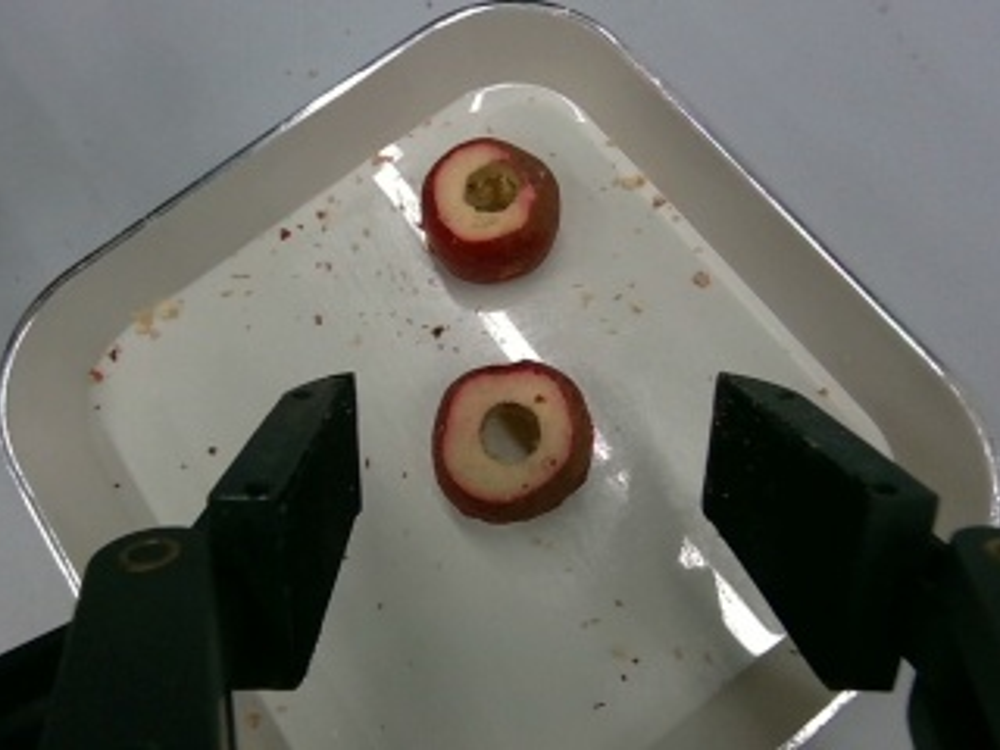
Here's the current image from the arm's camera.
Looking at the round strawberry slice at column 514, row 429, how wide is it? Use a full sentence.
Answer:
Side to side, the width of the round strawberry slice at column 514, row 429 is about 2.8 centimetres.
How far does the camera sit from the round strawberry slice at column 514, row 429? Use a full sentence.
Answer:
In camera coordinates, the round strawberry slice at column 514, row 429 has a depth of 12.5 centimetres.
